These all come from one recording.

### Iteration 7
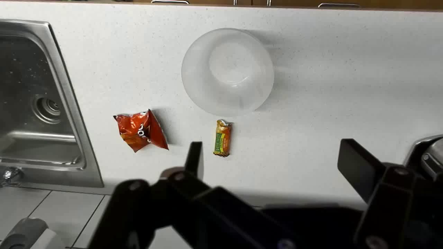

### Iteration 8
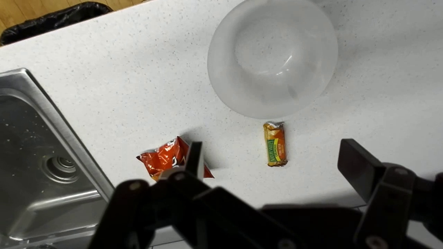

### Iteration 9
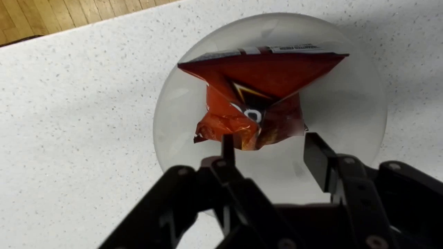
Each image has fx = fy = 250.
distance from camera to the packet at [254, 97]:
153 mm
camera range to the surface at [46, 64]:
265 mm
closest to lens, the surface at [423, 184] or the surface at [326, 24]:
The surface at [423, 184]
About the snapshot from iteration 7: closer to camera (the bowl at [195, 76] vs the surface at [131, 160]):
The bowl at [195, 76]
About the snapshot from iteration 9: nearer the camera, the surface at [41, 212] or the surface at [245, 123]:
The surface at [245, 123]
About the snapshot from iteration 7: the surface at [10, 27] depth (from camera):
606 mm
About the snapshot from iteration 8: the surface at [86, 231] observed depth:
725 mm
